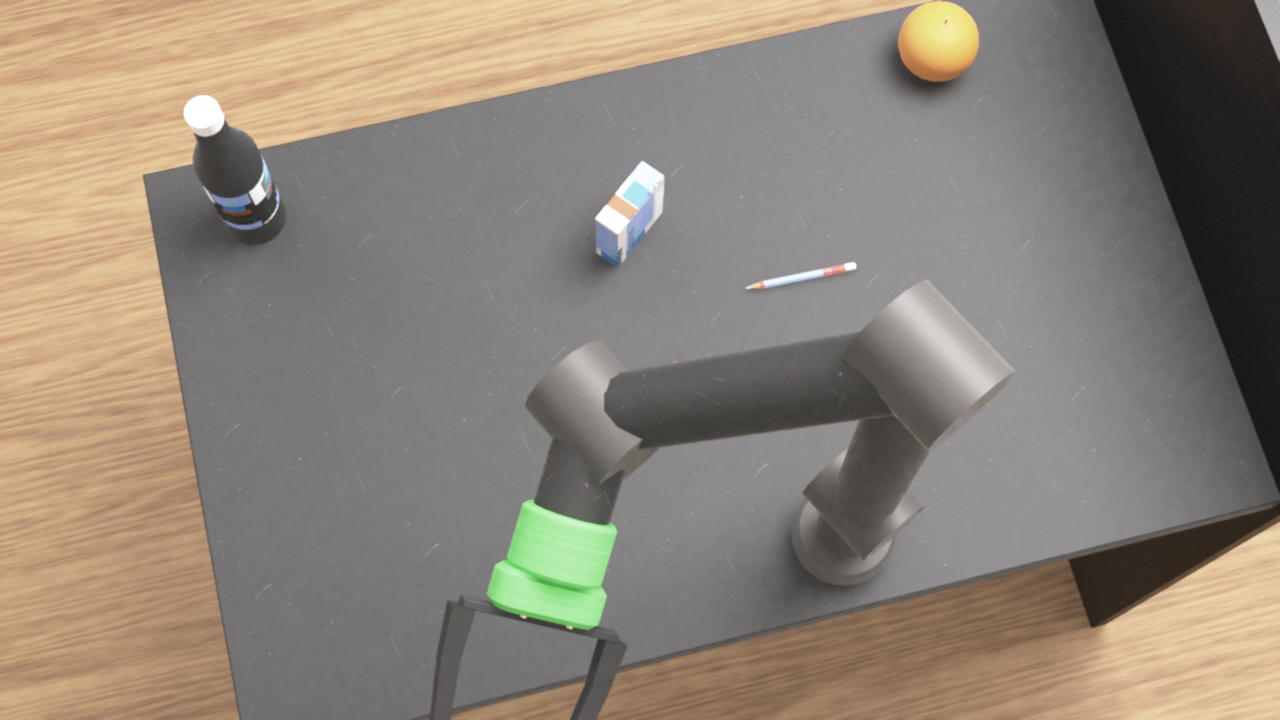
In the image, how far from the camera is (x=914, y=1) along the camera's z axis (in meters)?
2.54

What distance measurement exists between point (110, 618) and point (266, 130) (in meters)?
0.72

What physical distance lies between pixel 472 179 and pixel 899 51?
17.95 inches

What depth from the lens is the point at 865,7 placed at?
8.327 feet

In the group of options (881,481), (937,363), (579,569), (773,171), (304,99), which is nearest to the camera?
(937,363)

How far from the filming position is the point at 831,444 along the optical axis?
1616 mm

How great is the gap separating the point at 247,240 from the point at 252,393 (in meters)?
0.15

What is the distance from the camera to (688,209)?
168.8 centimetres

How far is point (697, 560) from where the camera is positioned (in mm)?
1579

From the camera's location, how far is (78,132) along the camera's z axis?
2457 mm

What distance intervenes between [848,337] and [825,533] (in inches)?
19.56

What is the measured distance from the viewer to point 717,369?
3.582 ft

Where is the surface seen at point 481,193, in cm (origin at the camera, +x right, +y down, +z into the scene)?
(-15.7, -16.5, 169.0)

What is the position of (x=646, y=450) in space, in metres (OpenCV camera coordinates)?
(0.004, 0.062, 1.165)

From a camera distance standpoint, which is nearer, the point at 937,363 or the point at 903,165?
the point at 937,363

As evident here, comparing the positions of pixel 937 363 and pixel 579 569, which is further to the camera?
pixel 579 569

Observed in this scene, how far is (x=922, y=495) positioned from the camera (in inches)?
63.06
